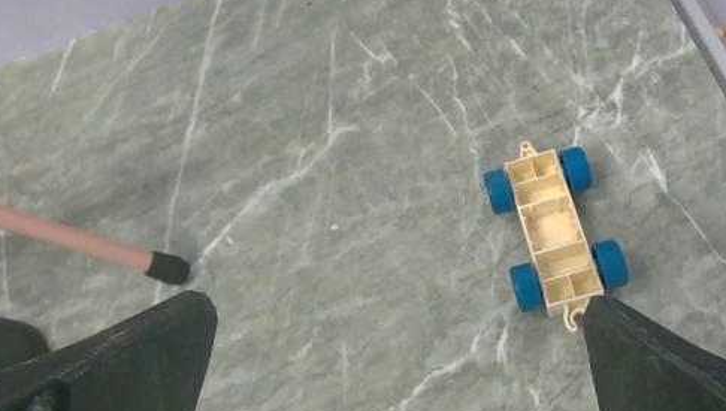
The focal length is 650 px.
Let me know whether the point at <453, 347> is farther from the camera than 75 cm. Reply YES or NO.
NO.
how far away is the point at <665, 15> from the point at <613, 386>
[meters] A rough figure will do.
Somewhere around 0.39 m.
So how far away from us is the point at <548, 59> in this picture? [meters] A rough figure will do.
It's about 0.45 m away.
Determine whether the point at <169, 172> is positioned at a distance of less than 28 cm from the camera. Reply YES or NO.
NO.
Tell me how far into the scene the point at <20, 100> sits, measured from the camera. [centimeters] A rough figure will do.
Roughly 60 cm.
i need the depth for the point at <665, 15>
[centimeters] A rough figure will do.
Roughly 43 cm.
